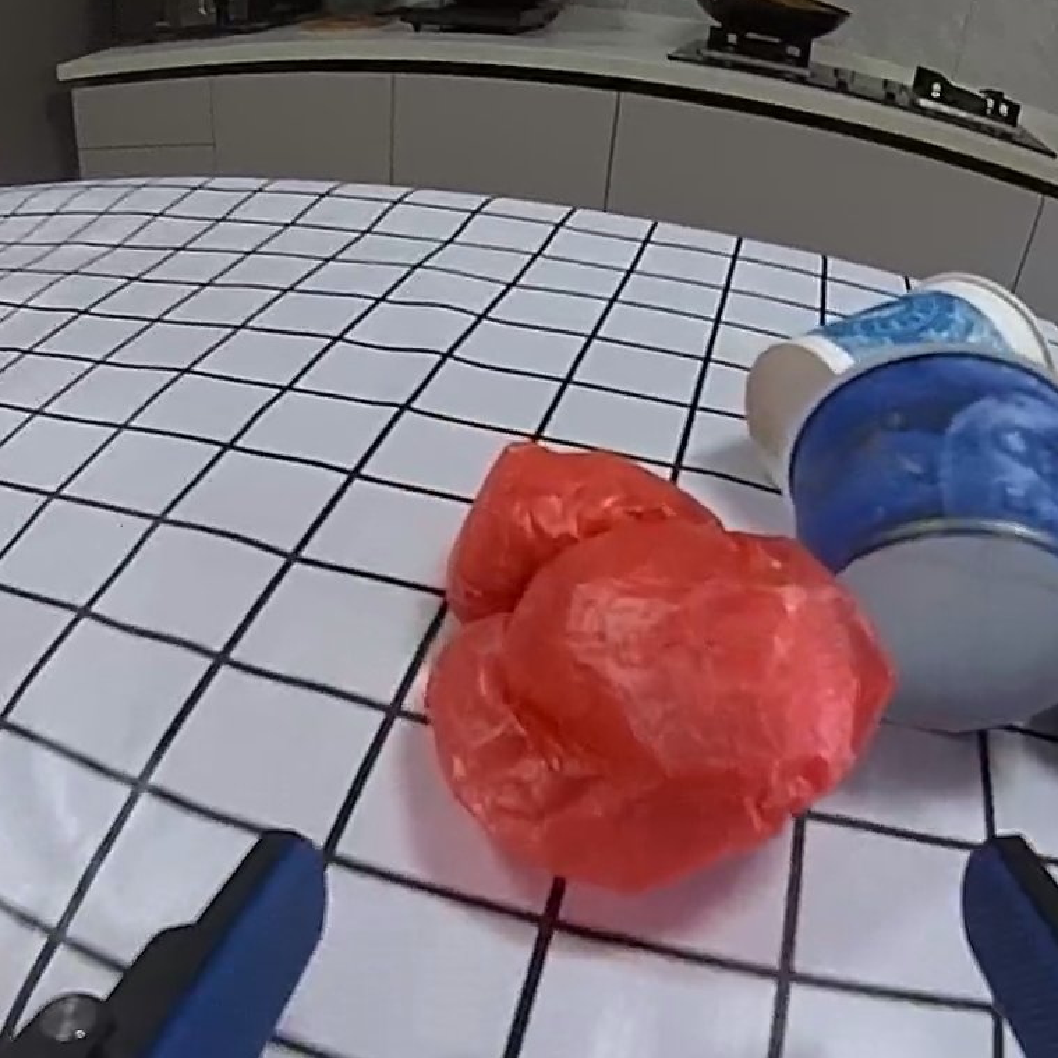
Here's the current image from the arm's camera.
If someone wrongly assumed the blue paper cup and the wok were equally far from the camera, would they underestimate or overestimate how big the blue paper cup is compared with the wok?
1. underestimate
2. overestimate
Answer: 2.
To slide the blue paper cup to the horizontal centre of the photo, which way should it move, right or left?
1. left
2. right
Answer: 1.
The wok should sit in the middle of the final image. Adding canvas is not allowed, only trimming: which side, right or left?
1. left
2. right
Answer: 1.
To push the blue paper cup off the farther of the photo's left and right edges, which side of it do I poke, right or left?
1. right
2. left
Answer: 1.
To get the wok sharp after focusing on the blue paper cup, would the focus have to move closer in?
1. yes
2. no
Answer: 2.
